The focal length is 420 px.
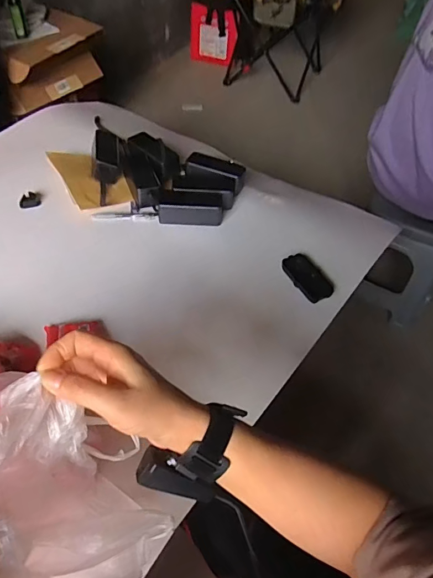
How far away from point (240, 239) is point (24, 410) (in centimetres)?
61.8

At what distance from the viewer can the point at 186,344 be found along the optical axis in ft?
2.253

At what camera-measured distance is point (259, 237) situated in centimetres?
87.3

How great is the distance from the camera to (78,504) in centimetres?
38.3

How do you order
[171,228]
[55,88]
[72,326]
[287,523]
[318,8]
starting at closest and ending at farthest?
[287,523] → [72,326] → [171,228] → [55,88] → [318,8]

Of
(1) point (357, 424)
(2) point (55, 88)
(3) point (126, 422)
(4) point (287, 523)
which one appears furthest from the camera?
(2) point (55, 88)

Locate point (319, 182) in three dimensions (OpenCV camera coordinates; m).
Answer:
(0.452, -0.448, 1.956)

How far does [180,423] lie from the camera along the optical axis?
1.000ft

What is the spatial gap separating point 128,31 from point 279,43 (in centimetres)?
73.7

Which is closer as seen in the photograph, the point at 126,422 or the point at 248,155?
the point at 126,422

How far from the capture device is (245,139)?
2175mm

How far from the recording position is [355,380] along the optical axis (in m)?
1.251

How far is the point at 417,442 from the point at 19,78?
5.197 ft

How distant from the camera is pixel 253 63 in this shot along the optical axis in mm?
2266

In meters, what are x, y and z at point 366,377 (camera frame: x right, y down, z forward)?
(0.455, 0.275, 1.255)

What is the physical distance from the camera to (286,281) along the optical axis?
0.800m

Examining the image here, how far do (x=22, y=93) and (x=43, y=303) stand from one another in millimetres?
972

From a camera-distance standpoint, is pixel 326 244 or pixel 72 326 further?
pixel 326 244

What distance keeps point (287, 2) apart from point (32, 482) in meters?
2.085

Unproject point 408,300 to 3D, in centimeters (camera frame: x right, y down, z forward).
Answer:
(58.9, 4.4, 131.2)

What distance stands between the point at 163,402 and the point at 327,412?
1006 mm

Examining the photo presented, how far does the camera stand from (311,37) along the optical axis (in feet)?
7.407

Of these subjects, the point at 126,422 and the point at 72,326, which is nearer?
the point at 126,422
